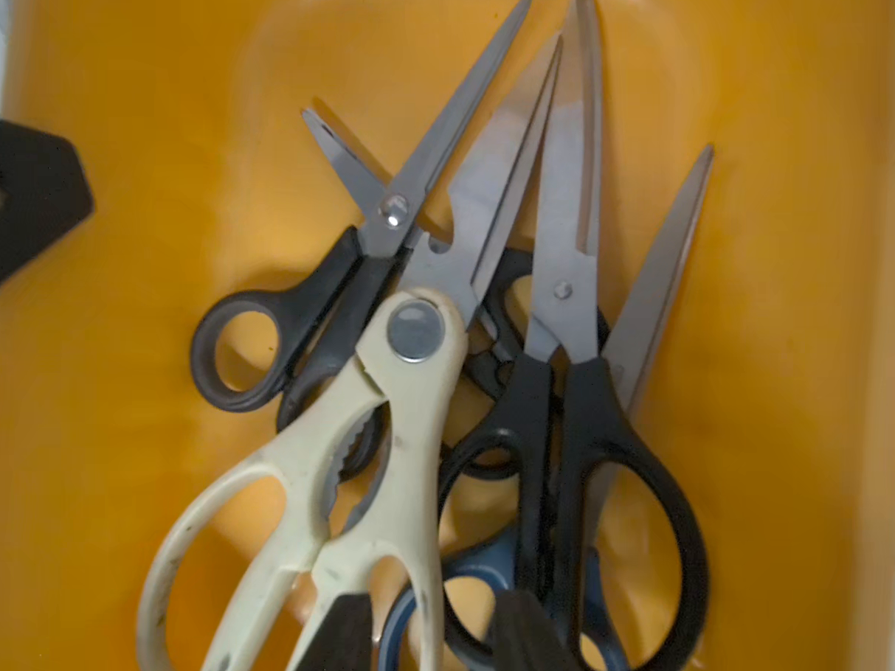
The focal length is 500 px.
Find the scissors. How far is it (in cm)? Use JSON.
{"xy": [339, 293], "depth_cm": 14.0}
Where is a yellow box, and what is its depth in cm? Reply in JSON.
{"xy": [191, 20], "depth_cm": 14.3}
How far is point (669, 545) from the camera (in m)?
0.130
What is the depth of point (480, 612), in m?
0.136
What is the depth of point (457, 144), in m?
0.141
